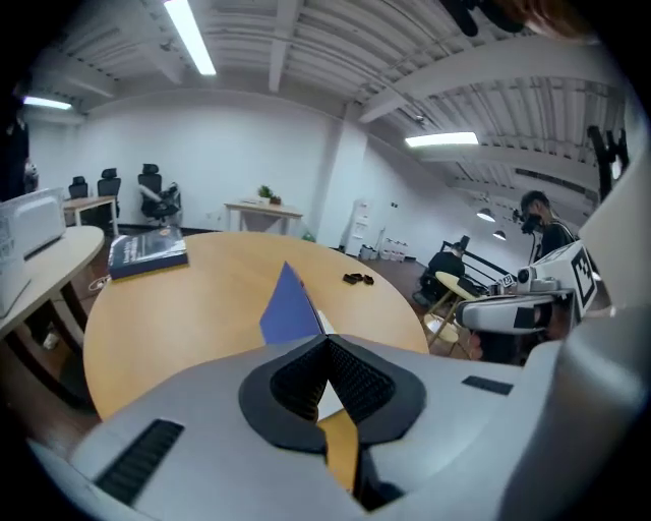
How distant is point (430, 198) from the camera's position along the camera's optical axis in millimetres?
3836

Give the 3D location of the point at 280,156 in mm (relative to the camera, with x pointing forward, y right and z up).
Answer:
(2305, -817, 1814)

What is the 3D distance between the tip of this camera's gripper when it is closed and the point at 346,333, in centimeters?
25.4

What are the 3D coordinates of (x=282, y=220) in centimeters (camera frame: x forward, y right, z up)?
(282.8, -86.4, 77.3)

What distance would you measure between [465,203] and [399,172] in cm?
358.6

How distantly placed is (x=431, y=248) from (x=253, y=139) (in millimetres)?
5770

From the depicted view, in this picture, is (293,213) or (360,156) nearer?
(293,213)

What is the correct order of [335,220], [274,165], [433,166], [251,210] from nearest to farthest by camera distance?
1. [251,210]
2. [274,165]
3. [335,220]
4. [433,166]

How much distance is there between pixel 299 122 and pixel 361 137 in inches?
45.79

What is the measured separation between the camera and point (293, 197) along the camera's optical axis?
271.9 cm

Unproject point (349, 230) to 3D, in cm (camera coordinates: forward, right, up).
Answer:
(332.9, 48.6, 66.5)

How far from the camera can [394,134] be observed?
2.669 m

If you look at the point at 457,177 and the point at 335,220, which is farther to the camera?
the point at 457,177

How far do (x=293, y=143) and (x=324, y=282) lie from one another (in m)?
2.802

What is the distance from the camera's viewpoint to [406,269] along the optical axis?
3.625m

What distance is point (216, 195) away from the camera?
2.209 metres

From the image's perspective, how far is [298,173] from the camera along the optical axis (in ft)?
8.350

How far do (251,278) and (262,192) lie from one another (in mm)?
2243

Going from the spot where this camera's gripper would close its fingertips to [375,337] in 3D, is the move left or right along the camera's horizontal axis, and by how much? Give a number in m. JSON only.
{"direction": "right", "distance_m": 0.110}

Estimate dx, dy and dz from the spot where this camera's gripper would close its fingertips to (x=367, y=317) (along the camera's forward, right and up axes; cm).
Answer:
(29.6, 10.4, -10.7)

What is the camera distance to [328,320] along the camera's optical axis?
36.3 centimetres

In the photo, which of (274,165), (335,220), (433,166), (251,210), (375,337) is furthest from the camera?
(433,166)

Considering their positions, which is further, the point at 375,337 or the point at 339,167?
the point at 339,167

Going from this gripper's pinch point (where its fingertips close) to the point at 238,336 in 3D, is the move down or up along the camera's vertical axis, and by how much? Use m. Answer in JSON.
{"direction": "down", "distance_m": 0.090}

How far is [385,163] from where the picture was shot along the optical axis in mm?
3017

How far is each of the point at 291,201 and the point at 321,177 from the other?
0.748 metres

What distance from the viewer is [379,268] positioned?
3.201 metres
